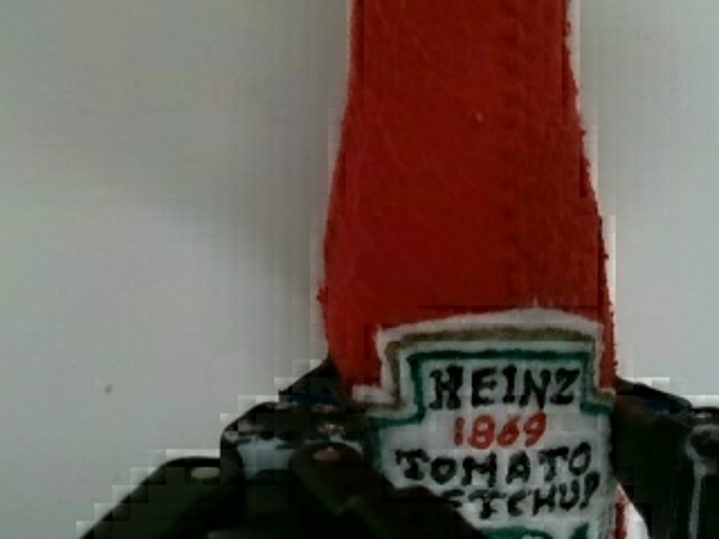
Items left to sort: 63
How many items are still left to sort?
63 items
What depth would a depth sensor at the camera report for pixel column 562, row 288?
About 15.2 centimeters from the camera.
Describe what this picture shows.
A red, fuzzy, bottle-shaped item with a Heinz tomato ketchup label sits between dark gripper fingers against a plain pale background.
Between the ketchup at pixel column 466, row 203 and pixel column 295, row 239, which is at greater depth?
The more distant is pixel column 295, row 239.
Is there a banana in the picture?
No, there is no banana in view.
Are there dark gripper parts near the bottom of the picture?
Yes, dark gripper parts can be seen near the bottom.
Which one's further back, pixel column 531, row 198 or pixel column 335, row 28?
My answer is pixel column 335, row 28.
